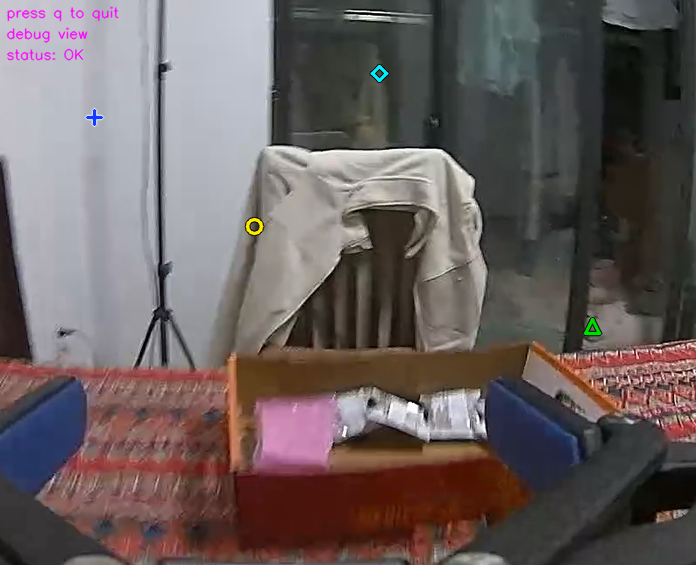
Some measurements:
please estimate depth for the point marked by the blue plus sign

Around 6.1 feet

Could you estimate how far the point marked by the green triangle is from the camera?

Around 9.3 feet

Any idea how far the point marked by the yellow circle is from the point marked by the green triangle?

Around 6.4 feet

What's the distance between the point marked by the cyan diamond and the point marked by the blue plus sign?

Around 3.2 feet

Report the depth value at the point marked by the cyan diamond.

Around 7.1 feet

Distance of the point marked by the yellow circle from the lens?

Around 4.6 feet

